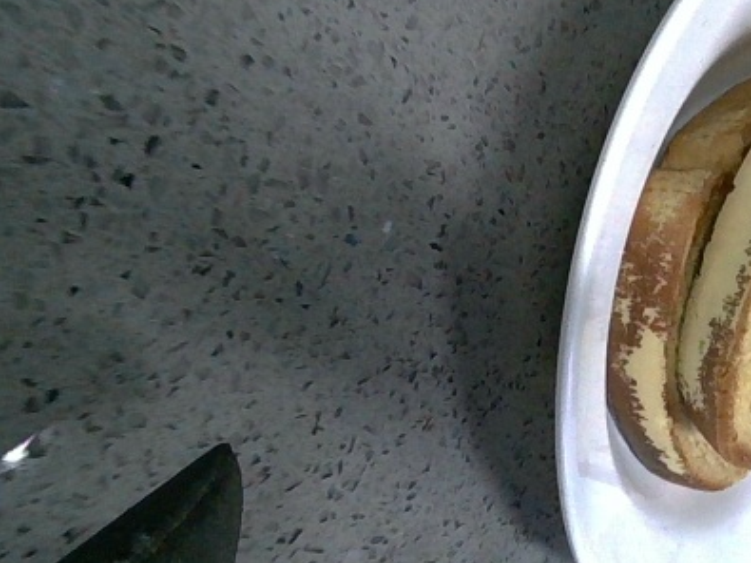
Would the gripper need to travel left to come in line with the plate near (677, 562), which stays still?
no
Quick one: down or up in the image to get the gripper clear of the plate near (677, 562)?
up
